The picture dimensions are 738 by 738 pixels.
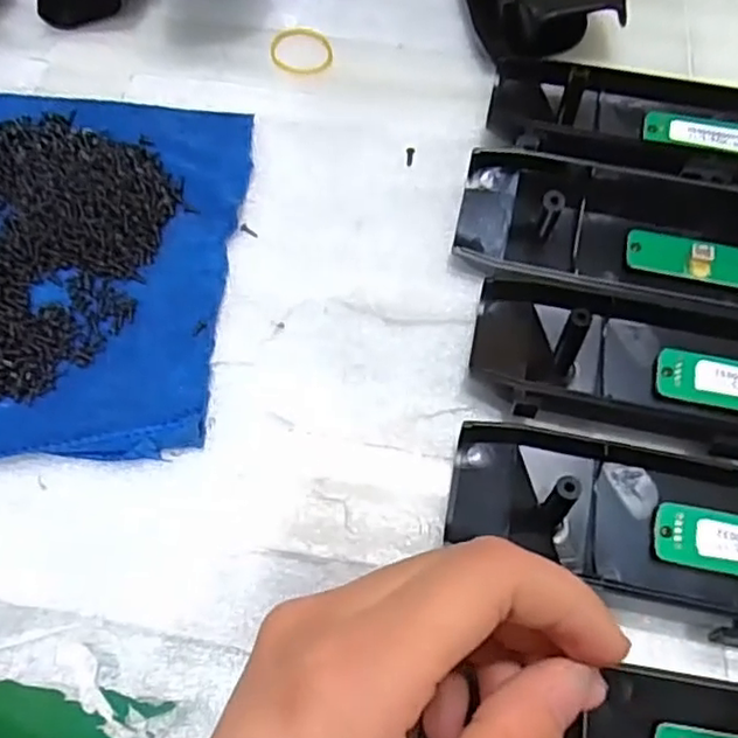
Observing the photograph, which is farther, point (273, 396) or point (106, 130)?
point (106, 130)

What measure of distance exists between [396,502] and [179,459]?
0.079 m

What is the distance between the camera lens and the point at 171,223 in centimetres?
29.8

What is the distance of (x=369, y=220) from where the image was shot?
0.309m

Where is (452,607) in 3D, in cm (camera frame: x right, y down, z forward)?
(1.7, 5.0, 15.0)

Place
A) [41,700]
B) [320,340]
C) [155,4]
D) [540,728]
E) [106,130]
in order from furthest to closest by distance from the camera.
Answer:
[155,4] → [106,130] → [320,340] → [41,700] → [540,728]

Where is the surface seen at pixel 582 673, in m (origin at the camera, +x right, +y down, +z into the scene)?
(0.051, 0.073, 0.173)

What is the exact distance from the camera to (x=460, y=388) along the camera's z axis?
0.891 feet

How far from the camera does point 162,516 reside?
250 millimetres

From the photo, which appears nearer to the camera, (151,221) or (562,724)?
(562,724)

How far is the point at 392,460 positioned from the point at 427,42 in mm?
219

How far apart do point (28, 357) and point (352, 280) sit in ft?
0.417

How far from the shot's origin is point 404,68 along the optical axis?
34.8 cm

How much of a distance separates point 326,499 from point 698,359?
0.479 ft

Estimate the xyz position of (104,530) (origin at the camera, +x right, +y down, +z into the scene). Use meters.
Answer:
(-0.091, 0.056, 0.248)

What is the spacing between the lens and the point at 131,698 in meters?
0.231

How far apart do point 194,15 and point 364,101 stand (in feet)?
0.334

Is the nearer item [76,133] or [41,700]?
[41,700]

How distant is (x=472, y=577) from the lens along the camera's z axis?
0.506 ft

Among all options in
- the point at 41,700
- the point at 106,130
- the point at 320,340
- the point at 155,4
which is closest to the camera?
the point at 41,700

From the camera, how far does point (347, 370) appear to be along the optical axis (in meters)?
0.275

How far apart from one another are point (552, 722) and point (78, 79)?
32.8cm

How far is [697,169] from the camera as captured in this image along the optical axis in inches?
11.35
